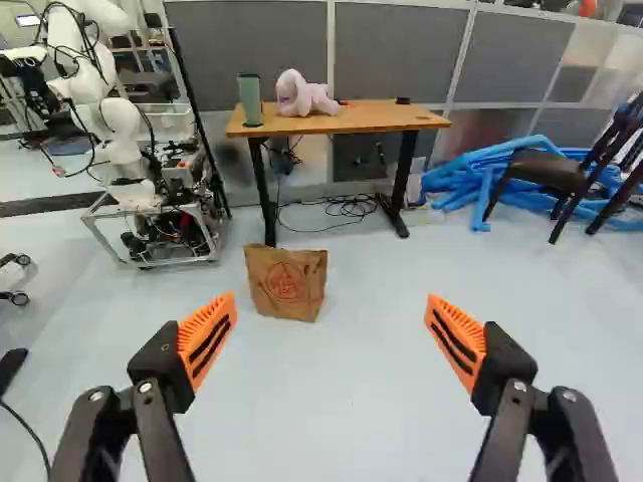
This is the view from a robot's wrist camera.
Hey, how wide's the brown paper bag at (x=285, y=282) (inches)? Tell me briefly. Looks like 13.6 inches.
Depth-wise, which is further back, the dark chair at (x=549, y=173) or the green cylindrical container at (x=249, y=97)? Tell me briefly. I think the dark chair.
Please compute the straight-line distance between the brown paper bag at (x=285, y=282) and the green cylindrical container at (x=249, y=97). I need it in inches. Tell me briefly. ~32.3 inches
